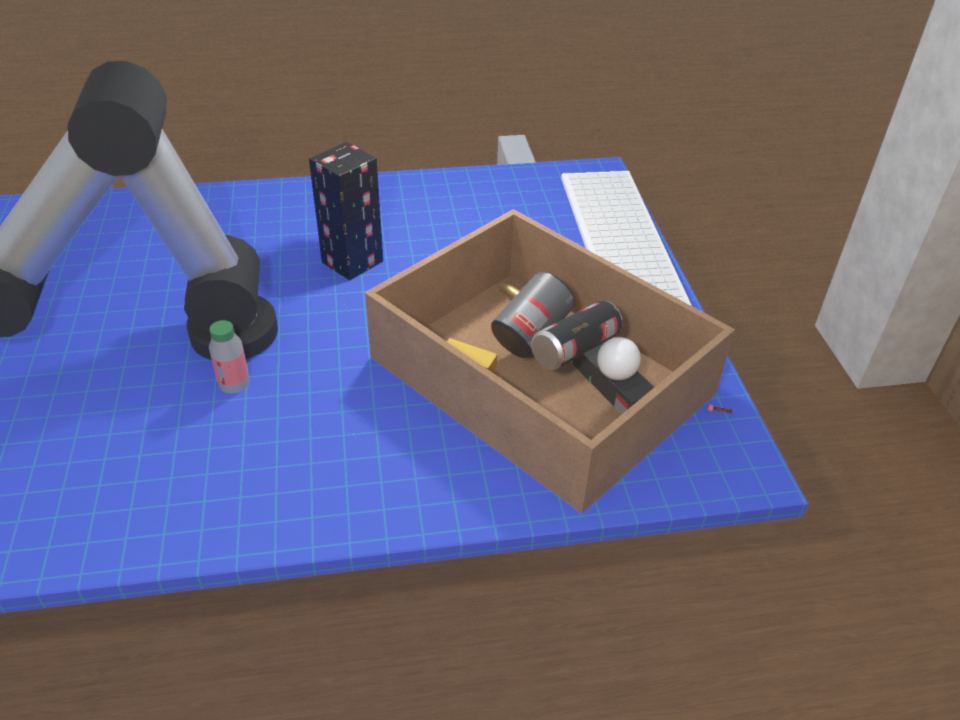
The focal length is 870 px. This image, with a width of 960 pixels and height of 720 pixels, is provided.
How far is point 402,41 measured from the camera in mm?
4351

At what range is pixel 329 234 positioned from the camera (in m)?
1.38

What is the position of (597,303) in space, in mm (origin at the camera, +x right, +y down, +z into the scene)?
(159, -77, 1181)

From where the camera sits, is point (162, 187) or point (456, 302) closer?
point (162, 187)

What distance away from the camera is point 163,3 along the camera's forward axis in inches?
182.94

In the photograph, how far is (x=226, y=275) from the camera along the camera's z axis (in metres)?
1.18

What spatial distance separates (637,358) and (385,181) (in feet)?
2.28

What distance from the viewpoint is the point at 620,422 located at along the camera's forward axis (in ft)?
3.36

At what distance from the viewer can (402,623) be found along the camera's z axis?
6.498ft

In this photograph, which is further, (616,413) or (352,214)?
(352,214)

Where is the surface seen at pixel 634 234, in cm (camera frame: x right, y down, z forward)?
(26.5, -21.5, 149.2)

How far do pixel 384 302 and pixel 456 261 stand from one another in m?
0.17

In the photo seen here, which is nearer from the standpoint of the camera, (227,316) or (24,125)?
(227,316)

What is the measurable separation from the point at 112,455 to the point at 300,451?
0.791 feet

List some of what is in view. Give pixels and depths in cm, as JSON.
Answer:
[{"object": "can", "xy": [576, 334], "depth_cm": 111.9}, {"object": "bottle", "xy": [228, 358], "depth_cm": 117.1}]

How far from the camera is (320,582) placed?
205.5 centimetres

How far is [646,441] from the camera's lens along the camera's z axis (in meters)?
1.12

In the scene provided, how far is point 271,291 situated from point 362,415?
318mm
